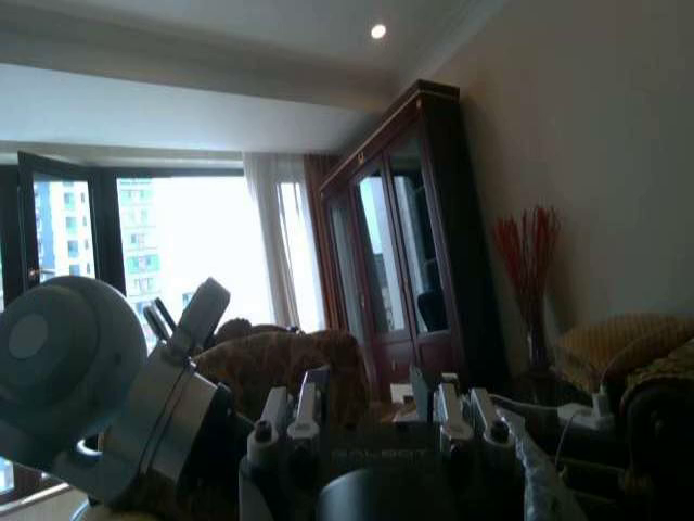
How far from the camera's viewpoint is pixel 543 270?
2.089 m

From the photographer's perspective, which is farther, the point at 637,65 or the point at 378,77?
the point at 378,77

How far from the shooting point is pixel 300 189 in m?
3.883

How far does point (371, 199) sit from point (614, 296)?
69.79 inches

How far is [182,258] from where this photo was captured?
328.4 cm

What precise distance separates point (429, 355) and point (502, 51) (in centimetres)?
162.2

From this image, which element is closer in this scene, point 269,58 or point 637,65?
point 637,65

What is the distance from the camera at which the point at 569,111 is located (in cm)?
201.0

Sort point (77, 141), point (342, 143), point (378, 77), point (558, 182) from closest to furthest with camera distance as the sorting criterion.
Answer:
point (558, 182) → point (77, 141) → point (378, 77) → point (342, 143)

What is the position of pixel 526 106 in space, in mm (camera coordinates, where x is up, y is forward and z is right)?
(751, 2225, 1118)

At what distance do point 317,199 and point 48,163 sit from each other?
231.5 centimetres

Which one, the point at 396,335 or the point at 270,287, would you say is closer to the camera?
the point at 396,335

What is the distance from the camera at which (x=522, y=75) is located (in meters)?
2.239

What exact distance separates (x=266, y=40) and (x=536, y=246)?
2.068 metres

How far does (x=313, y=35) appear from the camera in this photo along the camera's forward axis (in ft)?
8.293

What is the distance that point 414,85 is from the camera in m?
2.426

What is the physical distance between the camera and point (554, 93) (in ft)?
6.819

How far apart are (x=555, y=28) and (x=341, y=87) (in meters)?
1.602

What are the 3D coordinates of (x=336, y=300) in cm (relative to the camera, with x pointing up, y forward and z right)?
(-26.7, 362.4, -13.7)

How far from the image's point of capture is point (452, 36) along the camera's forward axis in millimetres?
2687

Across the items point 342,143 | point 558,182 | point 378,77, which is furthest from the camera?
point 342,143

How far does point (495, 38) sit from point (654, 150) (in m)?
1.115

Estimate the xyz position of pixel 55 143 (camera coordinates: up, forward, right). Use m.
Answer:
(0.683, 2.637, -2.214)
